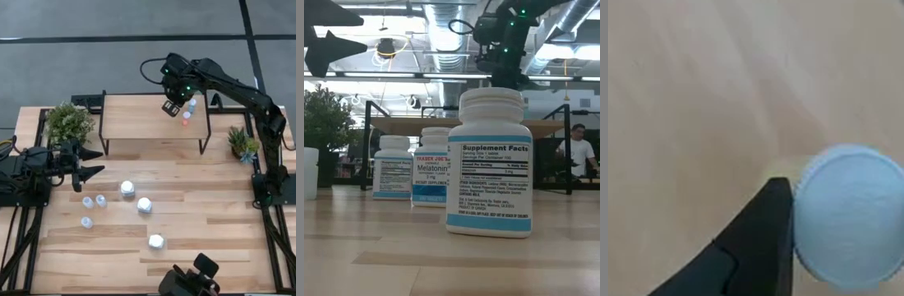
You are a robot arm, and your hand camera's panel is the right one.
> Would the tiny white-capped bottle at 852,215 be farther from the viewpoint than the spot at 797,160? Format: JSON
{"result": false}
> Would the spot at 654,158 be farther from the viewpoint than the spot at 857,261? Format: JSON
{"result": true}
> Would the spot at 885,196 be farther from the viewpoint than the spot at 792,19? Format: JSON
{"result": false}
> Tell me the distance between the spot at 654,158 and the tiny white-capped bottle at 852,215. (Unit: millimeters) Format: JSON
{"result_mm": 90}
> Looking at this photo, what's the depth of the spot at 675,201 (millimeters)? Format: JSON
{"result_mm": 173}
